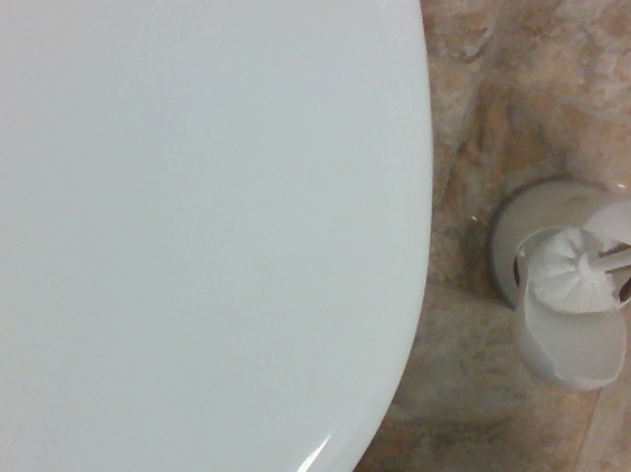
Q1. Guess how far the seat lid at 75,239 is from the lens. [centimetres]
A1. I'd estimate 47.0 cm.

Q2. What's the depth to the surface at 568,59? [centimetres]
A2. 117.2 cm.

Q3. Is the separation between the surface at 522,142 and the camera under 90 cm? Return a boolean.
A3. false

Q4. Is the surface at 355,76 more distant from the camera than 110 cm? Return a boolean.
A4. false

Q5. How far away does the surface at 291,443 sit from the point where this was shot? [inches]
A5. Roughly 18.3 in.

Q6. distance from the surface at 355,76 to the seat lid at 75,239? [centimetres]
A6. Somewhere around 16.4 cm.

